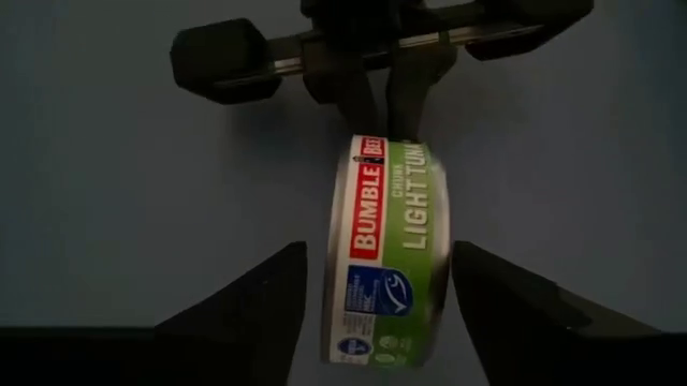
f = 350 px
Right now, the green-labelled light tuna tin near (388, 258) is 1.6 centimetres from the gripper tips.
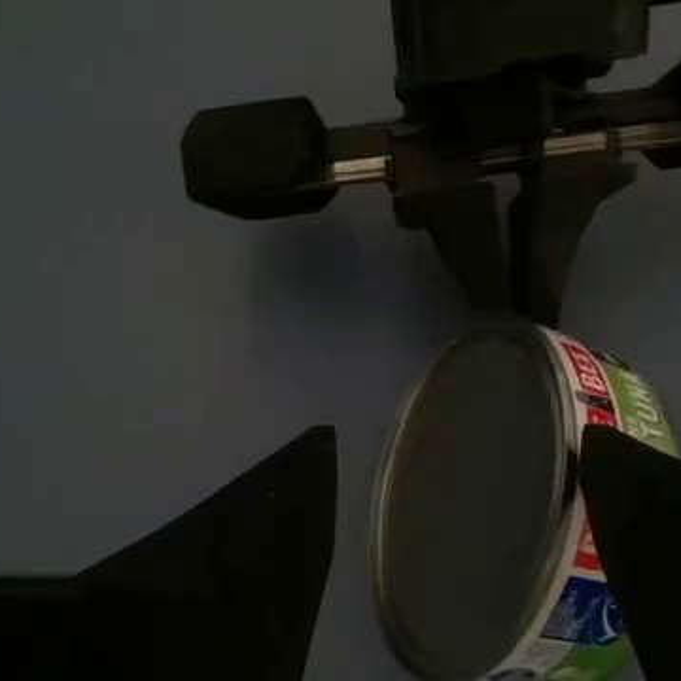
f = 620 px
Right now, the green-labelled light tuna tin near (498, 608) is 3.5 centimetres from the gripper tips.
